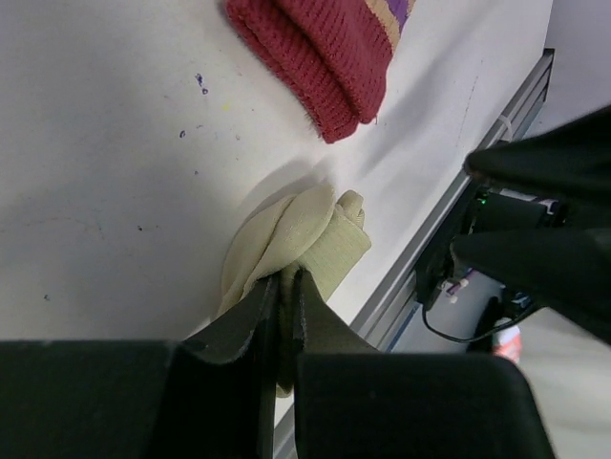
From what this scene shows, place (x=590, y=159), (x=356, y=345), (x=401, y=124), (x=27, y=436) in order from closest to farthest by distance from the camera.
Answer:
(x=27, y=436)
(x=356, y=345)
(x=590, y=159)
(x=401, y=124)

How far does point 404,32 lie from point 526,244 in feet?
0.398

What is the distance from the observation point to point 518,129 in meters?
0.458

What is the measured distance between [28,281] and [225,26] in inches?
3.53

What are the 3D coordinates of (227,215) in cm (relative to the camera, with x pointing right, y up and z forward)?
(-2.8, 0.6, 13.7)

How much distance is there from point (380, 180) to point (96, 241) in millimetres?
159

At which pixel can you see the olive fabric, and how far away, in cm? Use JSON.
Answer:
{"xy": [300, 229], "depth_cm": 13.6}

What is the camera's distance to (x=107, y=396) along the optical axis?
3.0 cm

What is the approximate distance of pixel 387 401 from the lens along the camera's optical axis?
0.030 m

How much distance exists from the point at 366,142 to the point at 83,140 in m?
0.137

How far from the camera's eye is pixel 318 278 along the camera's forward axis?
0.488ft

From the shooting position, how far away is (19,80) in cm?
7.9

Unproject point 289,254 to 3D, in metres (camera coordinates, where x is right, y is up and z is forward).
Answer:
(-0.005, -0.008, 0.135)

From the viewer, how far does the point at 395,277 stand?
288mm

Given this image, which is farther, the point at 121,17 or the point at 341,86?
the point at 341,86

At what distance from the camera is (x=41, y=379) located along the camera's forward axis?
0.103 ft

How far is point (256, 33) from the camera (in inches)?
4.31

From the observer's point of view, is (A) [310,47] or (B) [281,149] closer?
(A) [310,47]
